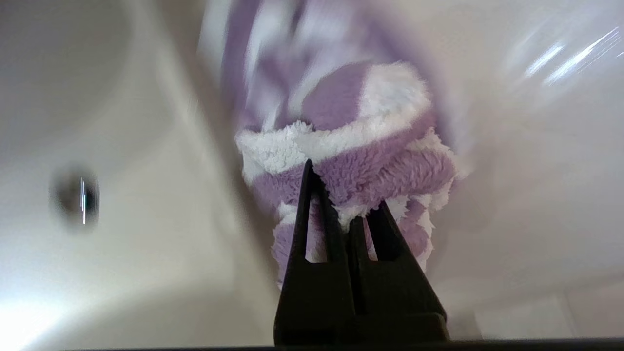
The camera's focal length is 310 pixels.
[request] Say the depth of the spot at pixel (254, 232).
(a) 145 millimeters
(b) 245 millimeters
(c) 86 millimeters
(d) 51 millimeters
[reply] (b) 245 millimeters
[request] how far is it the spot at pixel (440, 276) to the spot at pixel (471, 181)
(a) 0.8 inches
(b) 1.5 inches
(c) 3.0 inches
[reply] (c) 3.0 inches
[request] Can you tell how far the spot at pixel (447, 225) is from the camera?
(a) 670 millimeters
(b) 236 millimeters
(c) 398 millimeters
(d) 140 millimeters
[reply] (b) 236 millimeters
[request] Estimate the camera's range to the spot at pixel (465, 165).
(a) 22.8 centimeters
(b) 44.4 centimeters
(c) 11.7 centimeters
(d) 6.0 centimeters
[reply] (a) 22.8 centimeters
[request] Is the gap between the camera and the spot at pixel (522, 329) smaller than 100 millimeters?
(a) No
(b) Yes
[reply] (a) No
